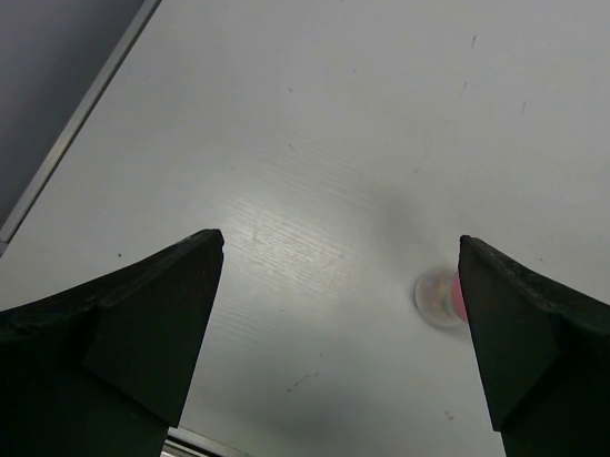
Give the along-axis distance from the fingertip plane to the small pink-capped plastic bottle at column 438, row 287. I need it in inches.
2.8 inches
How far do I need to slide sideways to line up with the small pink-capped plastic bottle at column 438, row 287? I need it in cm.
right 6.7 centimetres
